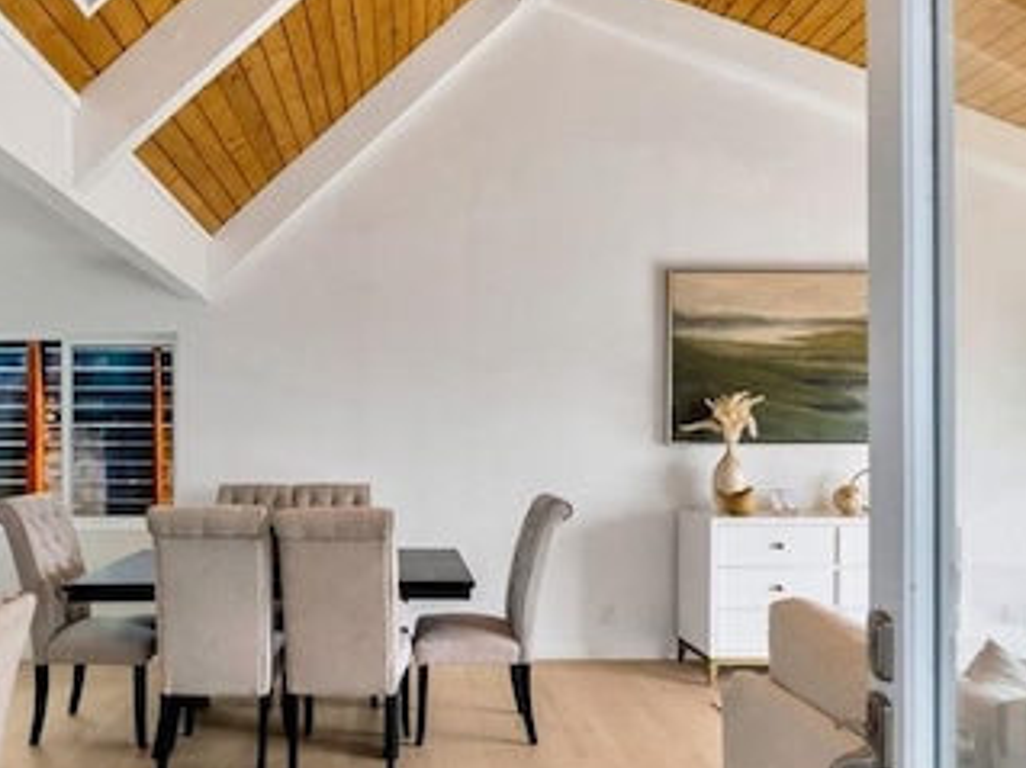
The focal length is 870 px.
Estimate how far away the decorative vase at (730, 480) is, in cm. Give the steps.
Edges: (726, 445), (740, 515)
Real span ≈ 37.4 cm
Apparent span = √((740 - 726)² + (515 - 445)²) = 71 px
Depth = focal length × real span / apparent span = 870 × 37.4 / 71 = 458.3 cm
